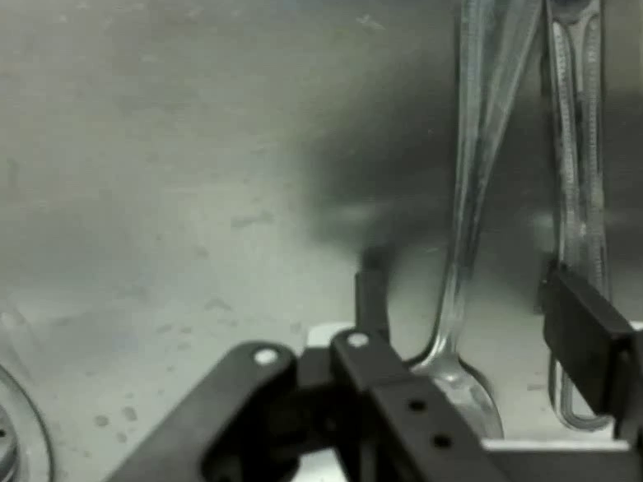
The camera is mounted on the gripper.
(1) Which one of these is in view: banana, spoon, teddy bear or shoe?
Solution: Spoon
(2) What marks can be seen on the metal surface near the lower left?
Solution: There are small dark spots that look like water drops.
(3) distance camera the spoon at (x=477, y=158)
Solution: 16 cm.
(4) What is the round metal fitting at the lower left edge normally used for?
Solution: It looks like a drain, which lets water run out.
